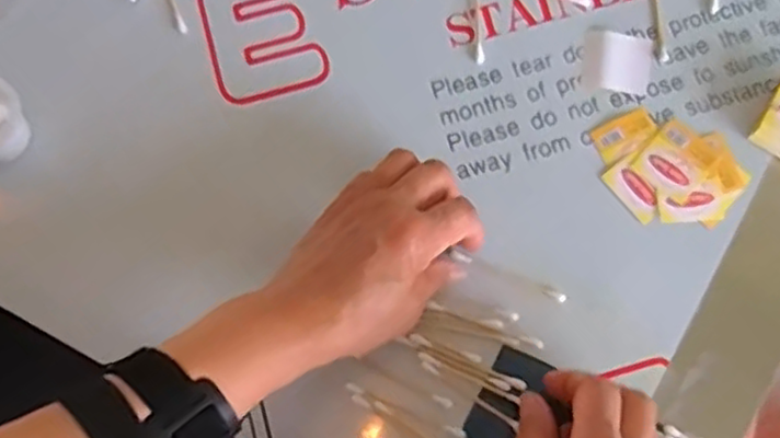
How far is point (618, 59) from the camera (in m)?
0.465
